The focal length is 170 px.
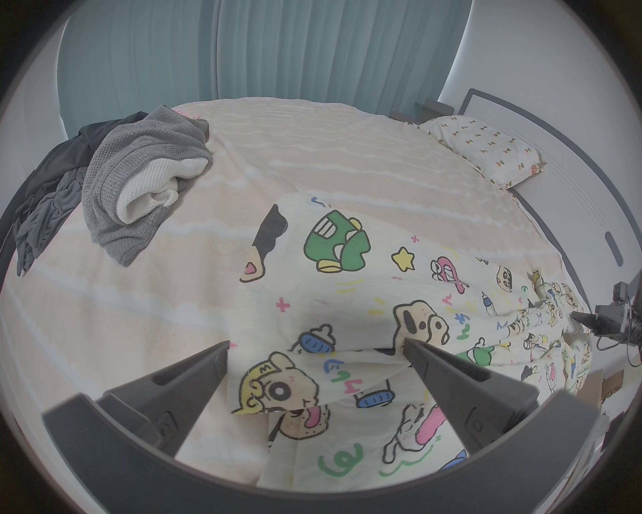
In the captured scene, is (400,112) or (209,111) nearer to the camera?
(209,111)

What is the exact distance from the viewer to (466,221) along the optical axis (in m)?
0.218

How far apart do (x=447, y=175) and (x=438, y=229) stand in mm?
280

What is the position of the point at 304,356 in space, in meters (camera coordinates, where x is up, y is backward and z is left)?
(-0.050, -0.080, 0.008)

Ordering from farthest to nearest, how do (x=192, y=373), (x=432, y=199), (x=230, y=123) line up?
(x=230, y=123)
(x=432, y=199)
(x=192, y=373)

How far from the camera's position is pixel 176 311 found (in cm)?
9.2

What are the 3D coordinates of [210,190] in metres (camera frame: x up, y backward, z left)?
(0.074, -0.165, 0.121)

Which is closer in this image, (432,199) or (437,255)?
(437,255)

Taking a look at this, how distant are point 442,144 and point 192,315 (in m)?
1.123

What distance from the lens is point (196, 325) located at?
9.0 centimetres

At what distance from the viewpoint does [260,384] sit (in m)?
0.065

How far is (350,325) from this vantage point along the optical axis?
0.088m

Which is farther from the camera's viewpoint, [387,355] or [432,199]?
[432,199]

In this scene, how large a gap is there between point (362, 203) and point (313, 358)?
162 mm

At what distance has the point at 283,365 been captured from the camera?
0.075 metres

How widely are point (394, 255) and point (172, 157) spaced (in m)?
0.246

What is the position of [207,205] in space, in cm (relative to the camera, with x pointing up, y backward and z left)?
(5.1, -15.1, 11.2)

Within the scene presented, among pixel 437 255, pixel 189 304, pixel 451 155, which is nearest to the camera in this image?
pixel 189 304

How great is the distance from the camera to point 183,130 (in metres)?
0.157

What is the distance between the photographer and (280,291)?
0.331 ft

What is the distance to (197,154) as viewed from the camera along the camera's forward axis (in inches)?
6.80

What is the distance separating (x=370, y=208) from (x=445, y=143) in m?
0.965

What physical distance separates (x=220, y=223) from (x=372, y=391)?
0.167 meters
